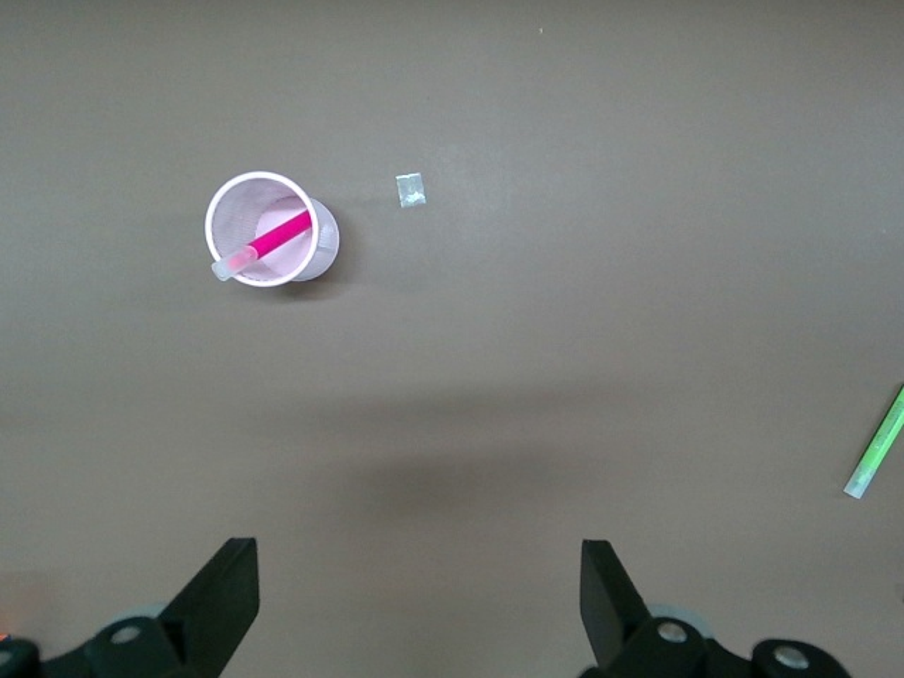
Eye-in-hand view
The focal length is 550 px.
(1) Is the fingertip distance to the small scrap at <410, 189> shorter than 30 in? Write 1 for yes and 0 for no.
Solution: 1
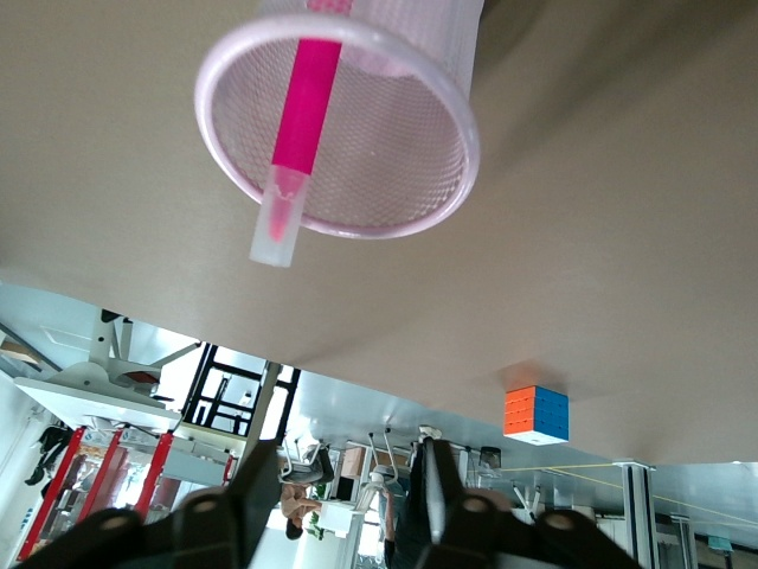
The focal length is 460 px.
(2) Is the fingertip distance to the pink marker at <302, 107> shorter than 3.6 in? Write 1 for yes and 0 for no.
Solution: 0
